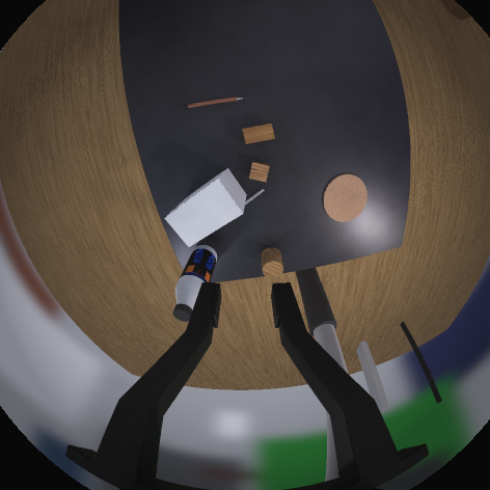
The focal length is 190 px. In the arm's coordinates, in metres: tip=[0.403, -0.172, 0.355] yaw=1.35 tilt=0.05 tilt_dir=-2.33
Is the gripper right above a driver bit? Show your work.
Driver bit: pixel (253, 196)
Spot straight below the gripper: (253, 180)
Offset right in the picture: about 0.001 m
Offset up in the picture: about -0.029 m
Picture right, in the arm's axes = (cos(yaw), sin(yaw)) = (cos(1.35), sin(1.35)) = (0.219, 0.976)
Picture up, in the arm's axes = (-sin(yaw), cos(yaw)) = (-0.976, 0.219)
Move = offset right * picture right + offset up * picture up = 0.001 * (0.219, 0.976) + (-0.029) * (-0.976, 0.219) = (0.029, -0.005) m
New position = tip + move = (0.403, -0.172) + (0.029, -0.005) = (0.432, -0.177) m
Distance to move = sqrt(0.029^2 + (-0.005)^2) = 0.029 m
Lined up (within 0.02 m)? 0.029 >= 0.02, so no
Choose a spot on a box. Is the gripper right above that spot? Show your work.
Box: pixel (208, 209)
Spot straight below the gripper: (253, 180)
Offset right in the picture: about -0.061 m
Offset up in the picture: about -0.021 m
Picture right, in the arm's axes = (cos(yaw), sin(yaw)) = (cos(1.35), sin(1.35)) = (0.219, 0.976)
Picture up, in the arm's axes = (-sin(yaw), cos(yaw)) = (-0.976, 0.219)
Move = offset right * picture right + offset up * picture up = -0.061 * (0.219, 0.976) + (-0.021) * (-0.976, 0.219) = (0.007, -0.064) m
New position = tip + move = (0.403, -0.172) + (0.007, -0.064) = (0.410, -0.236) m
Distance to move = sqrt(0.007^2 + (-0.064)^2) = 0.064 m
Lined up (within 0.02 m)? 0.064 >= 0.02, so no
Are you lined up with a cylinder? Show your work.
Cylinder: pixel (272, 263)
Spot straight below the gripper: (253, 180)
Offset right in the picture: about 0.040 m
Offset up in the picture: about -0.144 m
Picture right, in the arm's axes = (cos(yaw), sin(yaw)) = (cos(1.35), sin(1.35)) = (0.219, 0.976)
Picture up, in the arm's axes = (-sin(yaw), cos(yaw)) = (-0.976, 0.219)
Move = offset right * picture right + offset up * picture up = 0.040 * (0.219, 0.976) + (-0.144) * (-0.976, 0.219) = (0.149, 0.008) m
New position = tip + move = (0.403, -0.172) + (0.149, 0.008) = (0.552, -0.164) m
Distance to move = sqrt(0.149^2 + 0.008^2) = 0.149 m
Lined up (within 0.02 m)? 0.149 >= 0.02, so no
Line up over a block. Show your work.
Block: pixel (259, 171)
Spot straight below the gripper: (253, 180)
Offset right in the picture: about 0.010 m
Offset up in the picture: about 0.021 m
Picture right, in the arm's axes = (cos(yaw), sin(yaw)) = (cos(1.35), sin(1.35)) = (0.219, 0.976)
Picture up, in the arm's axes = (-sin(yaw), cos(yaw)) = (-0.976, 0.219)
Move = offset right * picture right + offset up * picture up = 0.010 * (0.219, 0.976) + 0.021 * (-0.976, 0.219) = (-0.018, 0.014) m
New position = tip + move = (0.403, -0.172) + (-0.018, 0.014) = (0.385, -0.158) m
Distance to move = sqrt((-0.018)^2 + 0.014^2) = 0.023 m
Already lined up (within 0.02 m)? 0.023 >= 0.02, so no
